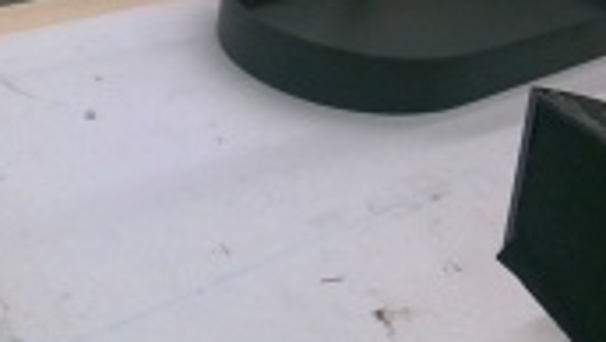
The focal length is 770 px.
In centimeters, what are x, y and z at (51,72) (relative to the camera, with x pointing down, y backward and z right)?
(-4.8, -35.8, -12.3)

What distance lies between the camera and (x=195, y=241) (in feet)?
0.905

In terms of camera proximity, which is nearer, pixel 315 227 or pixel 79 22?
pixel 315 227

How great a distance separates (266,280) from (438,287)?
60 millimetres

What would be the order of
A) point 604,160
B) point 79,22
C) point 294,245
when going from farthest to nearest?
1. point 79,22
2. point 294,245
3. point 604,160

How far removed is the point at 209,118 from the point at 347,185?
0.233 ft

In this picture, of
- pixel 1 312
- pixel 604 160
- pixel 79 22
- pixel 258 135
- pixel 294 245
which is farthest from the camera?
pixel 79 22

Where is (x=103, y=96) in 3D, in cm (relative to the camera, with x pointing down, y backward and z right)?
(-3.4, -34.7, -9.3)

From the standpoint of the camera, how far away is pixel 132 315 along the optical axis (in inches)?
9.52

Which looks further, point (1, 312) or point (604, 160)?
point (1, 312)

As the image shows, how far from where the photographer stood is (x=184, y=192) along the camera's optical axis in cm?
29.8

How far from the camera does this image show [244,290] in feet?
0.856

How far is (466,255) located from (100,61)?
197mm

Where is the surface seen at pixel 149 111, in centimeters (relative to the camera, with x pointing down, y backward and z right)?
(-2.7, -34.3, -7.0)

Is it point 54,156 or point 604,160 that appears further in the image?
point 54,156

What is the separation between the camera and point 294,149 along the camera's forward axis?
33.4cm

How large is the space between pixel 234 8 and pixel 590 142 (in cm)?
29.7

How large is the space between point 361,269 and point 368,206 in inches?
1.50

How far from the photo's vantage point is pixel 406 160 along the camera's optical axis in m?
0.341

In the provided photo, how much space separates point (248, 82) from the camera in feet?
1.236

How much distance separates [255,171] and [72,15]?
0.553 ft

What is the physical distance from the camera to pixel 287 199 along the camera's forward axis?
0.306 metres

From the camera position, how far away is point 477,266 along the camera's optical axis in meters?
0.292
